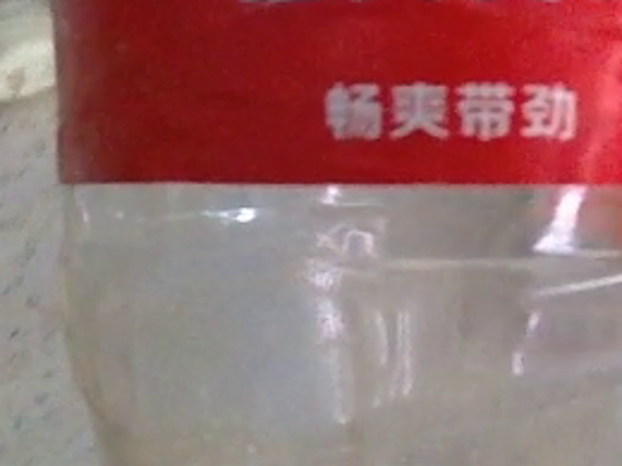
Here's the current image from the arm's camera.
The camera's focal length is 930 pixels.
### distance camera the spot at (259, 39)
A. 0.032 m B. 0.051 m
B

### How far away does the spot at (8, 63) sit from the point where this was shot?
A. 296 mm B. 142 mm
A

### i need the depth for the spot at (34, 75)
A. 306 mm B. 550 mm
A

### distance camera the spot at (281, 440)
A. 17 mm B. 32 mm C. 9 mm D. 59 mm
D

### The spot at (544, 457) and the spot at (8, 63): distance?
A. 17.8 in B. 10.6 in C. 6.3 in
B

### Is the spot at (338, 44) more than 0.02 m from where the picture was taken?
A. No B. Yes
B

